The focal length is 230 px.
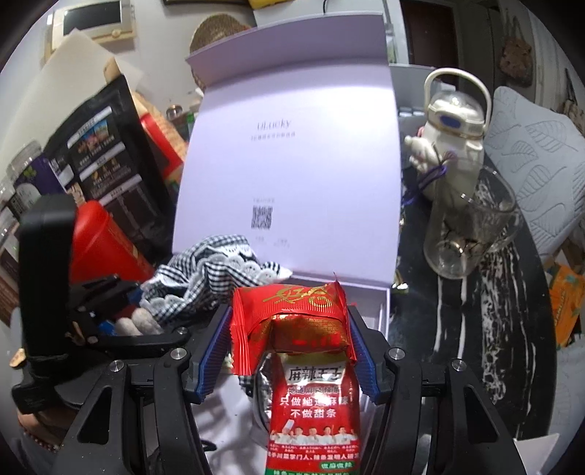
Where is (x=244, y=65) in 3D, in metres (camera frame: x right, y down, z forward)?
(-0.051, -0.212, 0.192)

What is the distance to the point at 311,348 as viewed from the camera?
10.0 centimetres

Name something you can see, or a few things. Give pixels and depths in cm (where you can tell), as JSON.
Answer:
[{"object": "white kettle", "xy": [453, 128], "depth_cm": 17.9}, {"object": "red foil snack packet", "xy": [292, 321], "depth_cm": 9.5}, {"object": "glass mug", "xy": [471, 226]}, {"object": "box lid", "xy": [292, 153], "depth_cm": 18.1}, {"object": "long red spicy-strip packet", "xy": [314, 413], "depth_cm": 10.5}, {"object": "dark marbled table", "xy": [493, 329]}]

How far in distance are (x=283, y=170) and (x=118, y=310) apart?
0.182 m

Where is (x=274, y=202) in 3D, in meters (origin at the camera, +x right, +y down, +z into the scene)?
(-0.011, -0.039, 0.186)

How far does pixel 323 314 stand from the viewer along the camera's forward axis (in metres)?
0.098

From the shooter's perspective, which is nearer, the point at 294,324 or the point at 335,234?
the point at 294,324

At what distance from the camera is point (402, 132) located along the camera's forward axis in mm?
292

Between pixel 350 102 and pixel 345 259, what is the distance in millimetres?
137

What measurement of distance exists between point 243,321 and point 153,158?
0.238 metres

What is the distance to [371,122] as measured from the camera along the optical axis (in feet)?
0.514

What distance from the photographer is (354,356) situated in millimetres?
92

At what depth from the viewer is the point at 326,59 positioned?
0.170 meters

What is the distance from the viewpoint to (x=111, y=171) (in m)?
0.208

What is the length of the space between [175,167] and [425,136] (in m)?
0.317

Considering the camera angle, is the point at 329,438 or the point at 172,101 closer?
the point at 329,438

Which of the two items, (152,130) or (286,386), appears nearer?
(286,386)

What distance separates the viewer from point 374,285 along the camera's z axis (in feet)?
0.521
